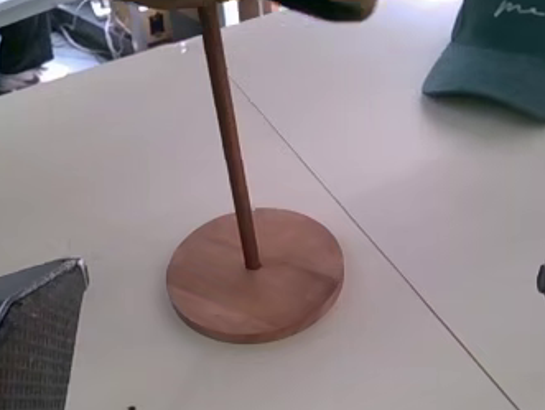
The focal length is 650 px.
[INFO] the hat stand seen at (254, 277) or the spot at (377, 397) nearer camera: spot at (377, 397)
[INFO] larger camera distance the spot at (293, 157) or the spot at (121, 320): spot at (293, 157)
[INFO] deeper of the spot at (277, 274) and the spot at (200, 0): spot at (277, 274)
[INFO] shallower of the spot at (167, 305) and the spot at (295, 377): spot at (295, 377)
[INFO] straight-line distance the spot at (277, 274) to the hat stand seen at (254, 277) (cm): 1.8
